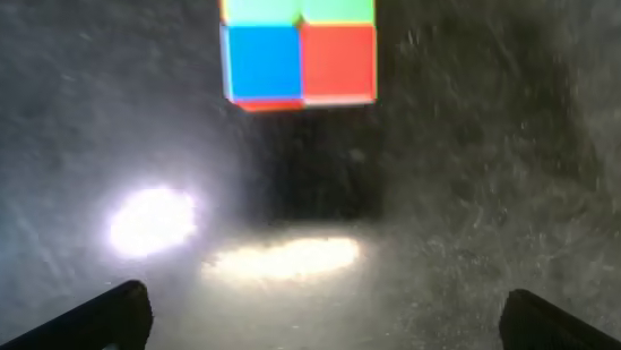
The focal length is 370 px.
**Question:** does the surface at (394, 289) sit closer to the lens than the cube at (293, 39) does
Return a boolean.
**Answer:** False

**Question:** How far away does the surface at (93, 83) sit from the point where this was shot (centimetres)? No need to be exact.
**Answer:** About 17cm.

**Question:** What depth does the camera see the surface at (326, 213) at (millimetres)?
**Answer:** About 183mm.

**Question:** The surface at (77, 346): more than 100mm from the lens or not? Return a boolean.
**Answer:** False

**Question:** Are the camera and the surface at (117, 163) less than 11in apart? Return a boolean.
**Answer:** True

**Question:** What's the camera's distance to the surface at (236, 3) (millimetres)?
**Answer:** About 123mm.

